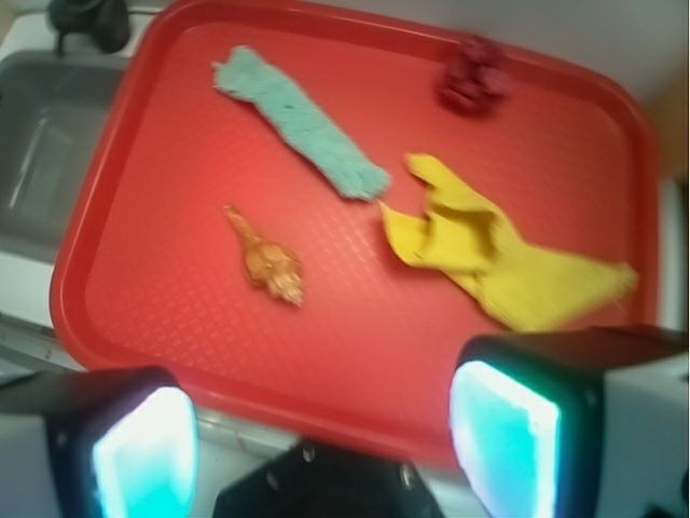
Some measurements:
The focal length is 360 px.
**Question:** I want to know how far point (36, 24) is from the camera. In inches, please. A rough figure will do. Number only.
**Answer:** 11

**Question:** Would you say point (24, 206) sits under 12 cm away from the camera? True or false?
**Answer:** False.

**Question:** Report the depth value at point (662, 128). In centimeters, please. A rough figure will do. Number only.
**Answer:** 24

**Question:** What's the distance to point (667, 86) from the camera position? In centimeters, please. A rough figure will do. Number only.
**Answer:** 24

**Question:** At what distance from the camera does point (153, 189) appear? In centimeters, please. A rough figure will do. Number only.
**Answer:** 24

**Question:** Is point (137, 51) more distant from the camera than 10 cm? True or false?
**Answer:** True.

